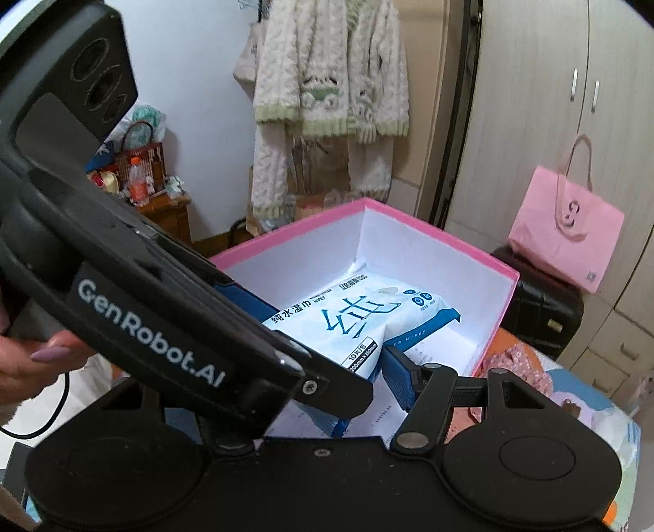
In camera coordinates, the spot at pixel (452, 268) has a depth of 31.1 cm.
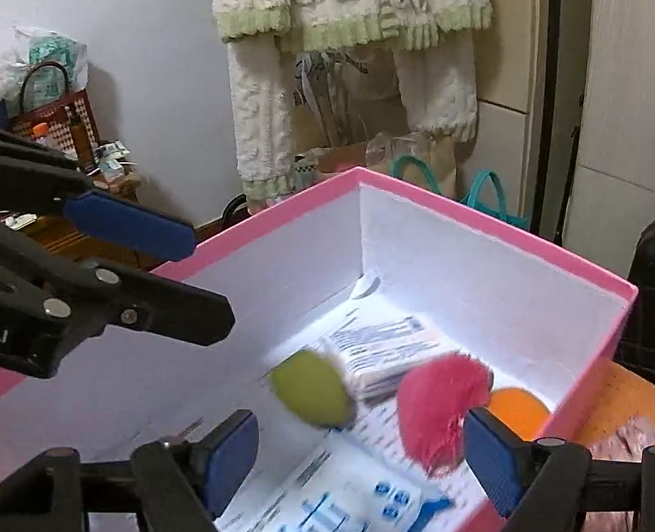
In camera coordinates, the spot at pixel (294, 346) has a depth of 36.1 cm.
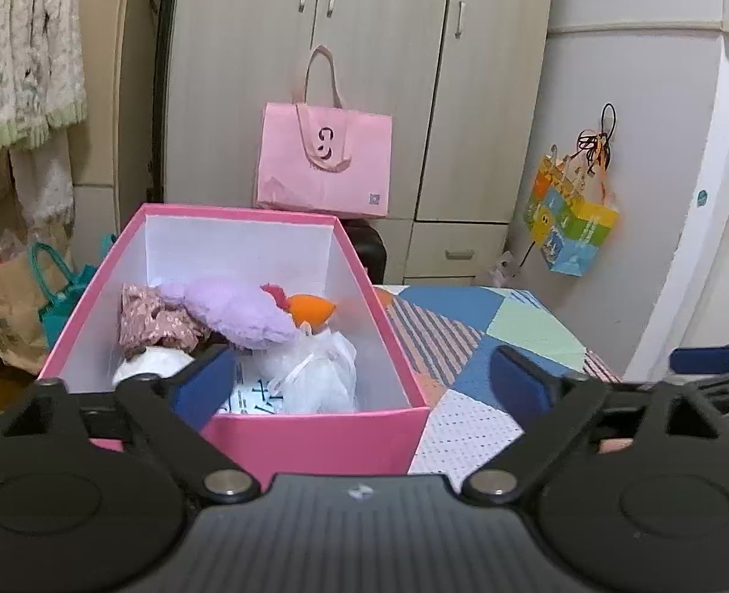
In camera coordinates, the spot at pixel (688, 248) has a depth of 75.4 cm.
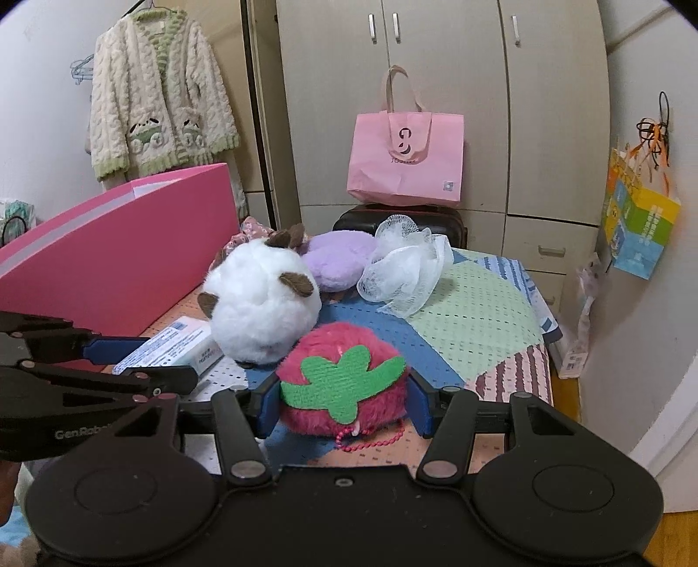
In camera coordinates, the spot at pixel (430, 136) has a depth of 76.4 cm.
